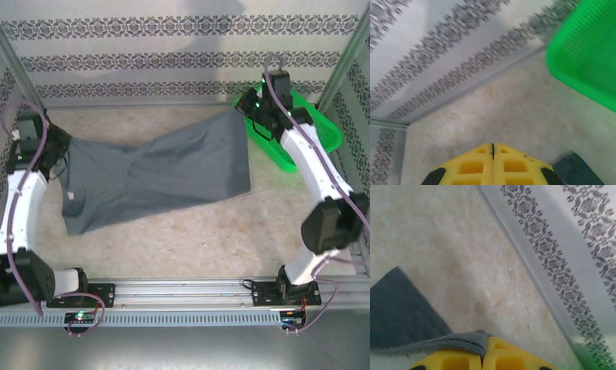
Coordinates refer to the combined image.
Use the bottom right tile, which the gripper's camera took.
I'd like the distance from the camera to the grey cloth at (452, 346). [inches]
3.0in
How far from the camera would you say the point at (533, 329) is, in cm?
53.3cm
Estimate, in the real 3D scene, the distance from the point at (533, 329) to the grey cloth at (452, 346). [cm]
49.3cm
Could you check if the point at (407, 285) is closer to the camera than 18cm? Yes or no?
No
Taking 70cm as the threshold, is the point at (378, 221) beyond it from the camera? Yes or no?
No
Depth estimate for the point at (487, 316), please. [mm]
423mm
